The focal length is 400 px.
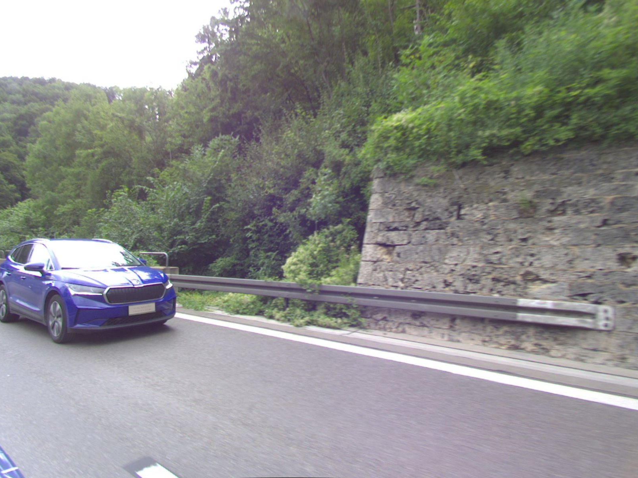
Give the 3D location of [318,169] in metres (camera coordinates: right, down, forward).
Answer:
(-0.04, -2.09, 12.24)

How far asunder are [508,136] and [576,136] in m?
0.90

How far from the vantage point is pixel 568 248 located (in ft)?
18.4

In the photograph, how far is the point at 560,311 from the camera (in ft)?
17.7

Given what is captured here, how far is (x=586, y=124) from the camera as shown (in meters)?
6.04

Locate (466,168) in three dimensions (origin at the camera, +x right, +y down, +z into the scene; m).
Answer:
(2.49, -1.17, 6.94)

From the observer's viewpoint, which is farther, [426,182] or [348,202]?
[348,202]

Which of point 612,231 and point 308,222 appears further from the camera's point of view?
point 308,222

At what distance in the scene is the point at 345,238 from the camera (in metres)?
9.85

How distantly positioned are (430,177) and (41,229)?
31425 mm

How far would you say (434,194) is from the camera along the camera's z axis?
280 inches

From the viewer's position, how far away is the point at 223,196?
15.8m

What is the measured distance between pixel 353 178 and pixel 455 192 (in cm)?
435

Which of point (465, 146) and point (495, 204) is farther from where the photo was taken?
point (465, 146)

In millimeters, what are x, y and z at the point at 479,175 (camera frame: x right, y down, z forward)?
(2633, -1027, 6756)

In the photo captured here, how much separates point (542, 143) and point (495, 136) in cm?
69

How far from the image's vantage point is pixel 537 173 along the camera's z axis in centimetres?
624

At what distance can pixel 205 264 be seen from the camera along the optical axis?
662 inches

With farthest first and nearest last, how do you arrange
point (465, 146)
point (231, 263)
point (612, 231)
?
point (231, 263)
point (465, 146)
point (612, 231)

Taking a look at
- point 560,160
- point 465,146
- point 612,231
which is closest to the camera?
point 612,231

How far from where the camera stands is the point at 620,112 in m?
5.67

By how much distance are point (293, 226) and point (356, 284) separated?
13.9 feet

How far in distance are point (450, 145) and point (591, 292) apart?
3.26 meters
